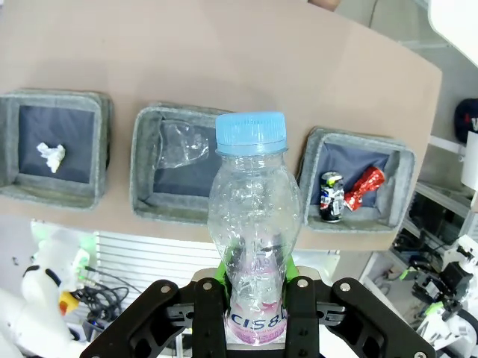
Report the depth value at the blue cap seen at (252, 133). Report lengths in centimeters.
10.2
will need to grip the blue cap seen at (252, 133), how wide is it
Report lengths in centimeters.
1.6
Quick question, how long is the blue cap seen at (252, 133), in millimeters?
29
